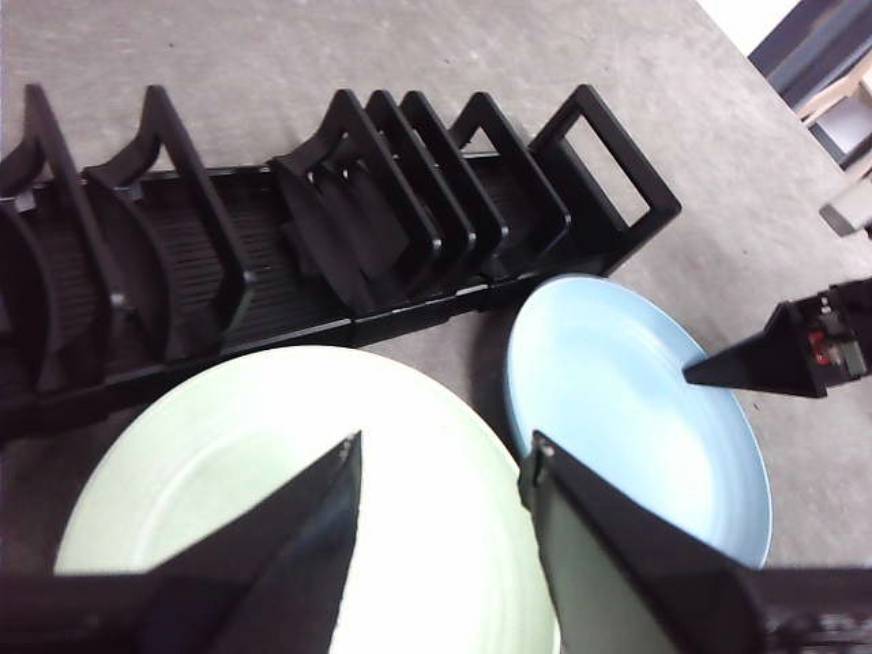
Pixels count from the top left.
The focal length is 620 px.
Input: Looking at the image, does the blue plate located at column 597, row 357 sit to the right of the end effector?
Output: Yes
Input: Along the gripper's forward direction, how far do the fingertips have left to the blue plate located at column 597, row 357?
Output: 27.0 cm forward.
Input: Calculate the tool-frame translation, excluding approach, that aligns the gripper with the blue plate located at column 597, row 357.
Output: 10.2 cm right and 9.3 cm down.
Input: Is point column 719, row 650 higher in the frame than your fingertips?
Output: No.
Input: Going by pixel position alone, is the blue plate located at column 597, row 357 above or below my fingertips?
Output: Above.
